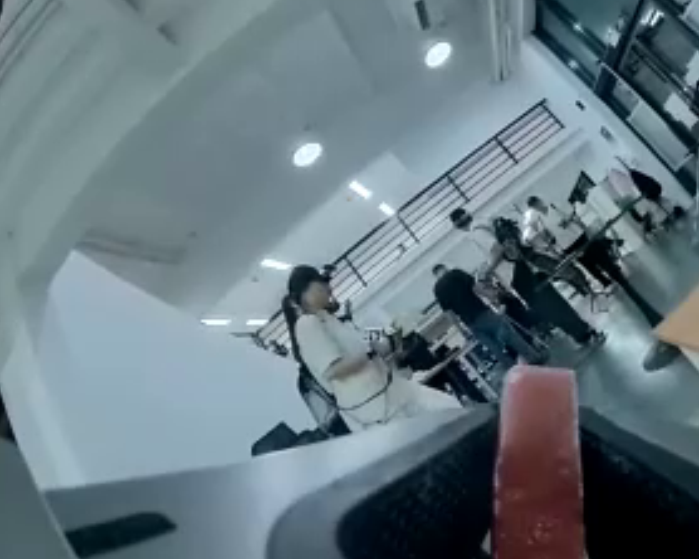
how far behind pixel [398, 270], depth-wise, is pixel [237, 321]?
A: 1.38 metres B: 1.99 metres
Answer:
B
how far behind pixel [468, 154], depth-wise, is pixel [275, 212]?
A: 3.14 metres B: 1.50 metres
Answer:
B
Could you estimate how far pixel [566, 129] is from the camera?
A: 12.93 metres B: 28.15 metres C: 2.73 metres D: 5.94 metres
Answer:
D
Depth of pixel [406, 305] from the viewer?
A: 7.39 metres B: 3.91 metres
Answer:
A
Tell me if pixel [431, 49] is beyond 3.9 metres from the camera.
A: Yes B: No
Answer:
A
